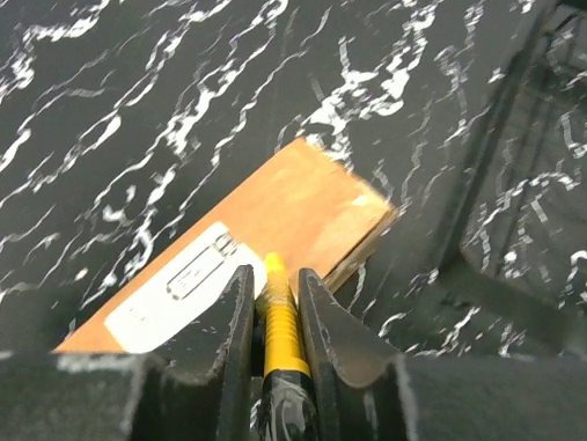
Tell me how far into the scene the spot at column 197, row 65 sits, measured from the camera.
39.1 centimetres.

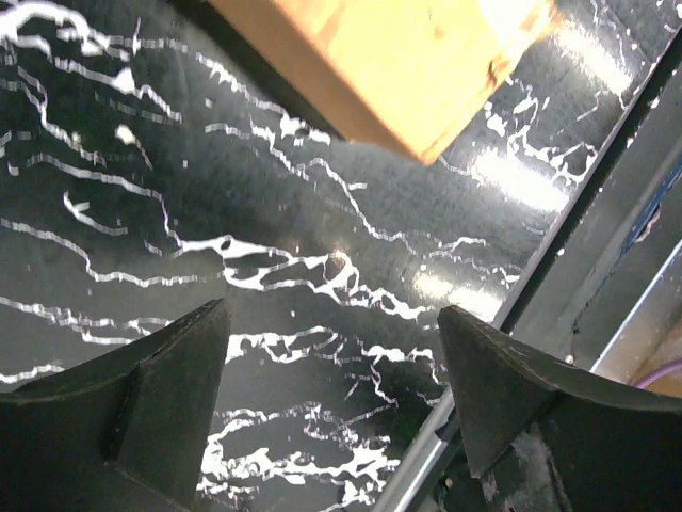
Tell me how far into the scene the spot at column 540, row 250 sits, measured from the camera.
29.4 centimetres.

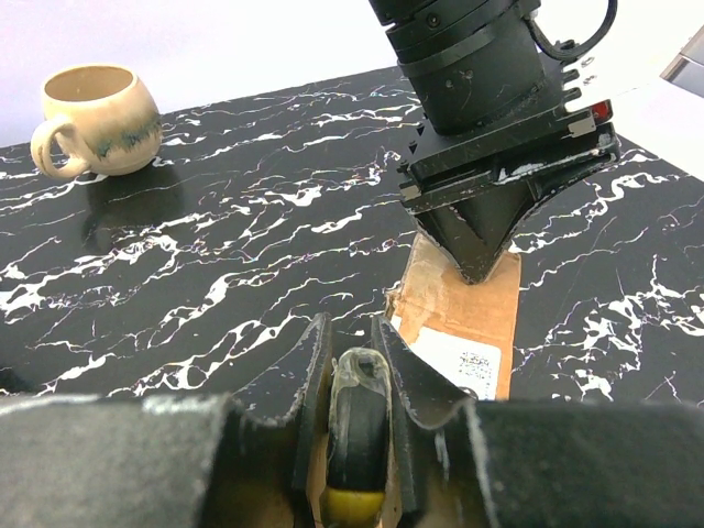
Tell me how far into the scene the spot at column 492, row 450 sits, measured from the camera.
3.2 centimetres.

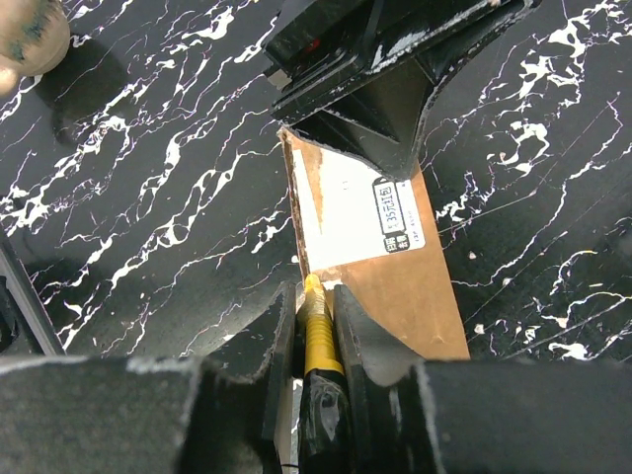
Tell me how far into the scene the spot at column 169, row 22 sits, measured from the camera.
39.9 centimetres.

